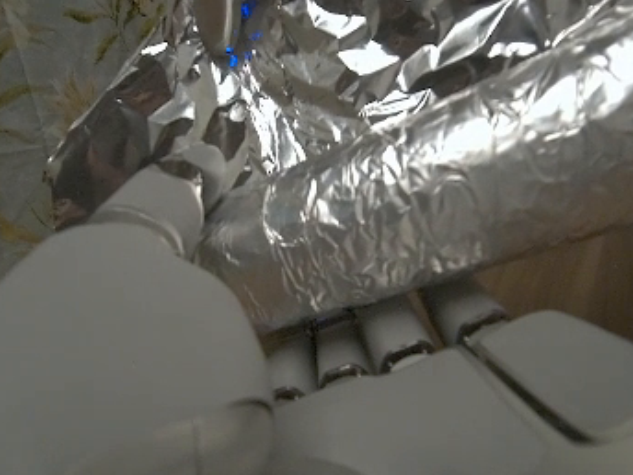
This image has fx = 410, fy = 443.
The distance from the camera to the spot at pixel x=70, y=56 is fifty centimetres.
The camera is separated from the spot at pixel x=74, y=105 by fifty centimetres.
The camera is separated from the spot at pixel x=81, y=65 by fifty-one centimetres.
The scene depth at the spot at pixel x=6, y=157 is forty-three centimetres.
